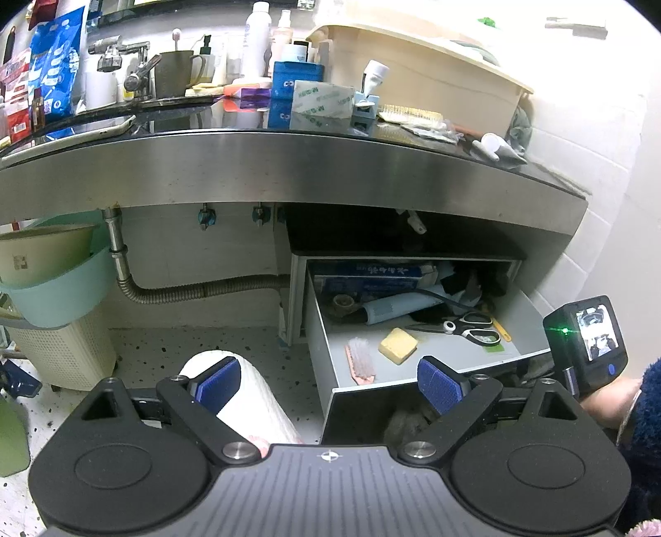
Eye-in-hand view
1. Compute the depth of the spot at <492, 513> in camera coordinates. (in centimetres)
The spot at <492, 513> is at a depth of 3.7 cm.
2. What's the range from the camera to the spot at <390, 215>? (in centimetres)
From the viewpoint of this photo, the spot at <390, 215> is 55.7 cm away.
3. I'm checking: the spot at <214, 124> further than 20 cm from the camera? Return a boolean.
True
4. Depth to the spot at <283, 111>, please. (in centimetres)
Measured from the camera, the spot at <283, 111> is 35.5 cm away.
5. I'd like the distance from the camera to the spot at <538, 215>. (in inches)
Along the camera's viewing axis, the spot at <538, 215> is 14.9 in out.
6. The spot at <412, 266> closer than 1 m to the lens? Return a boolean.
True
